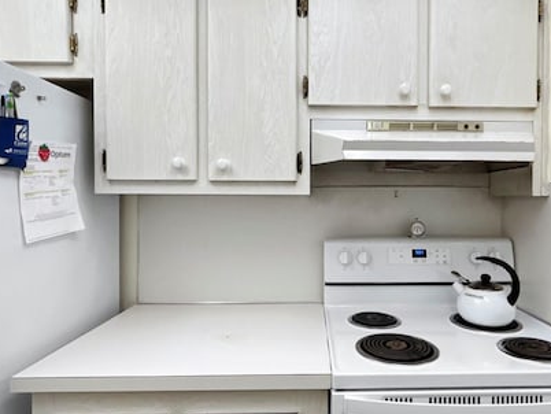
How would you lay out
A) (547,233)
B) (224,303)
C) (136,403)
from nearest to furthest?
(136,403), (547,233), (224,303)

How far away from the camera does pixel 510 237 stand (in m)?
1.60

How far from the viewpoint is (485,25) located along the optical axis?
1.30 m

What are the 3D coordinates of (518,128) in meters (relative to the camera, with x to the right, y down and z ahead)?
(0.89, -0.29, 1.33)

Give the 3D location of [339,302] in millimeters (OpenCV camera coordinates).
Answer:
(275, 400, 1637)

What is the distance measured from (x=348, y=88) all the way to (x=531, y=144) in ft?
2.07

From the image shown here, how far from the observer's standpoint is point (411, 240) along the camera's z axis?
1626mm

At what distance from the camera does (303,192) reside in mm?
1431

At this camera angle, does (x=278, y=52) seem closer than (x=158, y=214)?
Yes

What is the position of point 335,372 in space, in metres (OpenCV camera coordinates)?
(0.16, 0.44, 1.04)

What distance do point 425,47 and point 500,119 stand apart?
0.38 meters

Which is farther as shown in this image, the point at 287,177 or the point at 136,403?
the point at 287,177

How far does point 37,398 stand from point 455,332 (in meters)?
1.25

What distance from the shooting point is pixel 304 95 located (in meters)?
1.39

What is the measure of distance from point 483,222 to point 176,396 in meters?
1.42

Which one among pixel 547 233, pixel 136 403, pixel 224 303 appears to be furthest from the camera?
pixel 224 303

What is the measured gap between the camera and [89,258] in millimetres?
1527

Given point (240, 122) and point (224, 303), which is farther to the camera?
point (224, 303)

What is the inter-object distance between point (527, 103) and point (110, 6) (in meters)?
1.51

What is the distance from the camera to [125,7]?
4.61 ft

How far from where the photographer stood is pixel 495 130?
4.38 feet

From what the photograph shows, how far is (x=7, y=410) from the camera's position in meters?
1.13

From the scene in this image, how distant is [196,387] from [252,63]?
1040 millimetres
